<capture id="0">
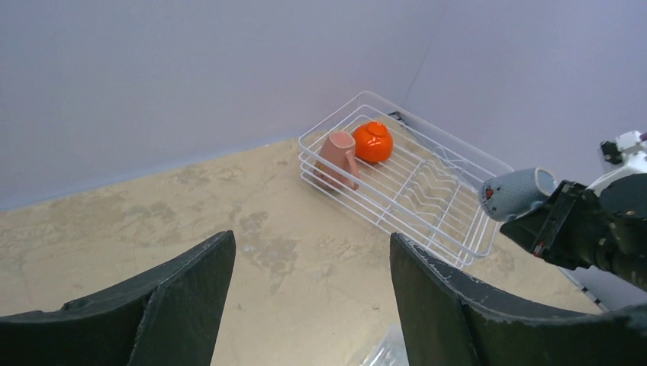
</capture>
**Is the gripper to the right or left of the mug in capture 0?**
left

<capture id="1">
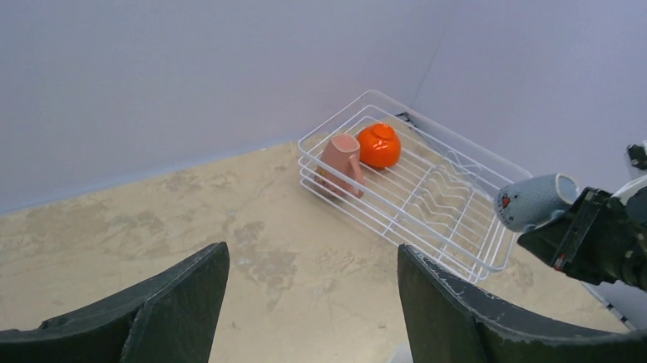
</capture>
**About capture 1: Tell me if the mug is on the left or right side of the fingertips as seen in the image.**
right

